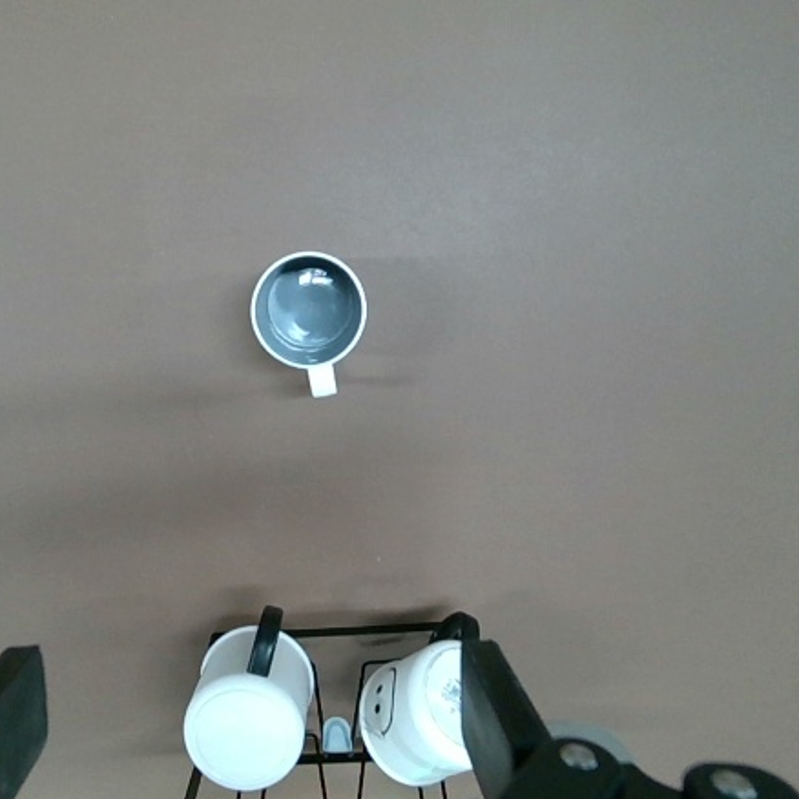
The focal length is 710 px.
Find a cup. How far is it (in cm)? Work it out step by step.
Pixel: (245, 725)
Endpoints: (198, 680), (306, 716)
Apparent size = sqrt((306 - 198)**2 + (716 - 680)**2) = 114 px
Actual size ~ 8.2 cm
Distance from the camera = focal length * actual size / apparent size = 710 * 8.2 / 114 = 51.1 cm
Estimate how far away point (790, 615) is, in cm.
62.2
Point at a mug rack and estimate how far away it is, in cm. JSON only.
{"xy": [418, 628], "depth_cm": 63.6}
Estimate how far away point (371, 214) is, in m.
0.579
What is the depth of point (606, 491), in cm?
61.1
